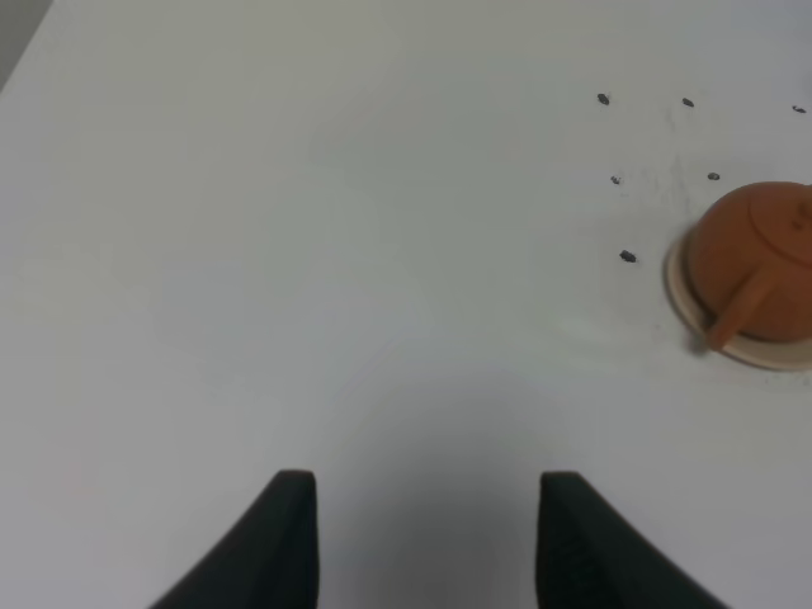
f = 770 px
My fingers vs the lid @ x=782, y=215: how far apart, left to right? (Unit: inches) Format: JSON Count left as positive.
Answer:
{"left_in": -7.1}
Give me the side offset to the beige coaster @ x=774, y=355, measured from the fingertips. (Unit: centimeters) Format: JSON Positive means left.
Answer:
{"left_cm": -18.6}
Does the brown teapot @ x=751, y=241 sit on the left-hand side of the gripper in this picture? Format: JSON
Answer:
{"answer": false}
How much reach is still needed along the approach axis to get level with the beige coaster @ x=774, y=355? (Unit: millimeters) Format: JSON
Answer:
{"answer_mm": 258}
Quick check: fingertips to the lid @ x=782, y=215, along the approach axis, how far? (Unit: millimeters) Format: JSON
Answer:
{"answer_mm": 264}
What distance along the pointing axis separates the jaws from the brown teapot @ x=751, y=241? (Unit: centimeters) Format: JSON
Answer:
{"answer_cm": 26.0}
